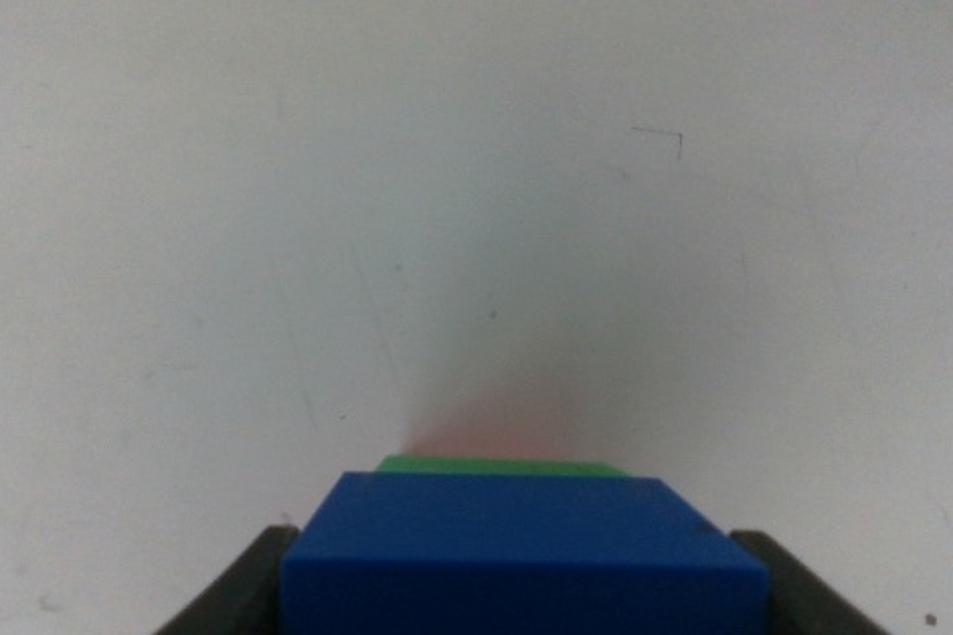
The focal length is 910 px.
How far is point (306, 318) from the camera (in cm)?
25.2
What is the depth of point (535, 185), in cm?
26.0
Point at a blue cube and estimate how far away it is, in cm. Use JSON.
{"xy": [506, 599], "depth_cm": 10.2}
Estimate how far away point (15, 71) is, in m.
0.25
